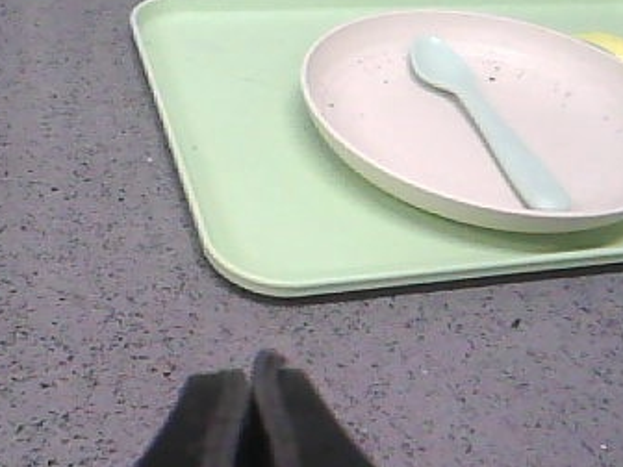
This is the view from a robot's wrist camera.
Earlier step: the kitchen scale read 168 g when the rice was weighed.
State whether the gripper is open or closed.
The gripper looks closed.

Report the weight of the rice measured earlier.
168 g

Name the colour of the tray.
The tray is light green.

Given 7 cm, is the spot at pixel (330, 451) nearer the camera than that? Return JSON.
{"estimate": false}

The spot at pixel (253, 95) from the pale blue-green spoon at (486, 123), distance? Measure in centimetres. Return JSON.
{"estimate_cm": 12.6}

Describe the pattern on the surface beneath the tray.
Dark speckles on grey

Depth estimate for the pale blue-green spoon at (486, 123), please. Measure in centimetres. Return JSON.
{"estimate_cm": 48.3}

